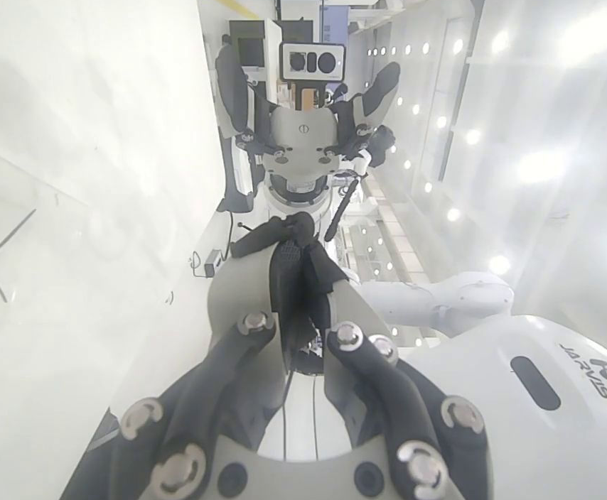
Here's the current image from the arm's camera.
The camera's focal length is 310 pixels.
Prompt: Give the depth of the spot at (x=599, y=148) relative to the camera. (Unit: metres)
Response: 3.248 m

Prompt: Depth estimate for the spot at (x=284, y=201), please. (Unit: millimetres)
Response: 341 mm

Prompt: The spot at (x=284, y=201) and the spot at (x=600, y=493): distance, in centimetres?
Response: 41.5 cm

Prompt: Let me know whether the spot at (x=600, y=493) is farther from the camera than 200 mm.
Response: yep

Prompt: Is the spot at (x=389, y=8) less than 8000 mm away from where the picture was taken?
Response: yep

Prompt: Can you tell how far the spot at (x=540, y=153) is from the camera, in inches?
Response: 152.8 in

